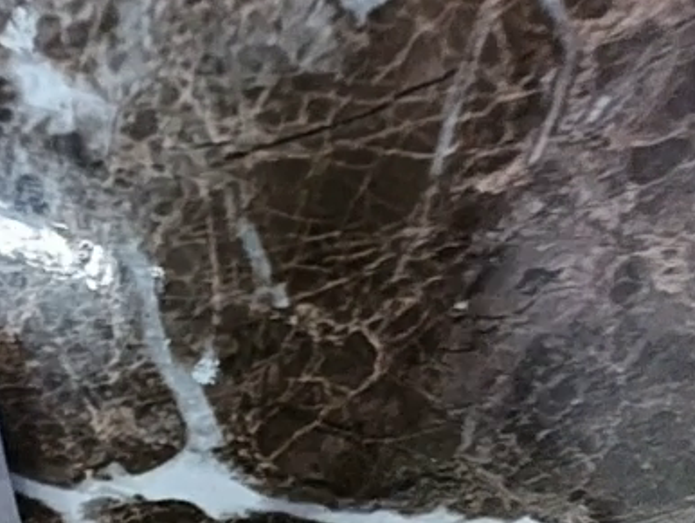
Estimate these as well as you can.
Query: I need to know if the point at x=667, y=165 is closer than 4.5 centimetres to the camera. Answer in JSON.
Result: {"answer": false}
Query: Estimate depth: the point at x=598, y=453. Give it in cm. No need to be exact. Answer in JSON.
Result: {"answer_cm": 11}
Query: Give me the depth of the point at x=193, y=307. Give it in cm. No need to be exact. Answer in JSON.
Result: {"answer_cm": 9}
